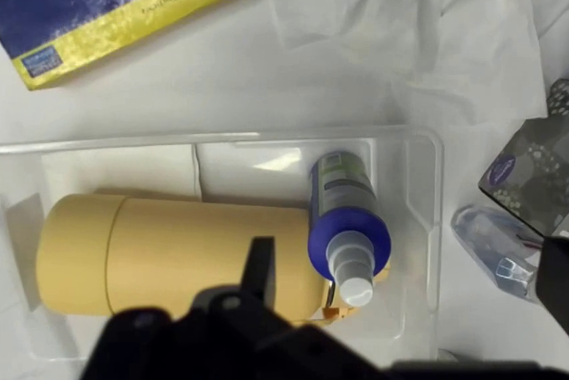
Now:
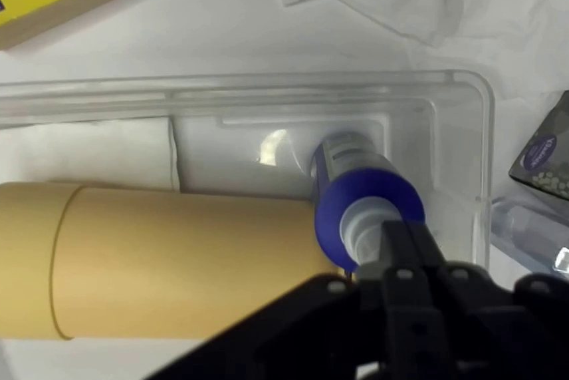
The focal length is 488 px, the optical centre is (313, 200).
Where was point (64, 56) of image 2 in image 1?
[108, 90]
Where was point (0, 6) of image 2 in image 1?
[59, 62]
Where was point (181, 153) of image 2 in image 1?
[202, 167]
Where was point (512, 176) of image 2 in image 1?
[480, 187]
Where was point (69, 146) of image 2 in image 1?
[113, 163]
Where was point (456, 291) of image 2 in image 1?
on the gripper
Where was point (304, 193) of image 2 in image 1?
[306, 198]
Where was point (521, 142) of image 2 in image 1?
[490, 158]
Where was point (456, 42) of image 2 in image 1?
[433, 77]
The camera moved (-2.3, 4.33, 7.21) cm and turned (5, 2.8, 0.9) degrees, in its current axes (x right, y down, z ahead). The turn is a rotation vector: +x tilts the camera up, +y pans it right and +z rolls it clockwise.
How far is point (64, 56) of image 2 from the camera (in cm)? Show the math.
Same point in image 1: (108, 90)
Lens distortion: small
Without the rotation = (108, 90) rotated by (-5, -2.8, -0.9) degrees = (81, 136)
Shift in y = 136 - 56 = 80 px
Pixels from centre = 136 - 200 = -64 px
Depth = (focal length * move down - pixels from centre * move ahead) / shift = (488 * 4.33 - (-64) * 7.21) / 80 = (2113.04 - (-461.44)) / 80 = 2574.48 / 80 = 32.2 cm
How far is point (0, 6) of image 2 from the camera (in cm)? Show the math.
Same point in image 1: (59, 62)
Lens distortion: small
Without the rotation = (59, 62) rotated by (-5, -2.8, -0.9) degrees = (32, 108)
Shift in y = 108 - 6 = 102 px
Pixels from centre = 108 - 200 = -92 px
Depth = (focal length * move down - pixels from centre * move ahead) / shift = (488 * 4.33 - (-92) * 7.21) / 102 = (2113.04 - (-663.32)) / 102 = 2776.36 / 102 = 27.2 cm
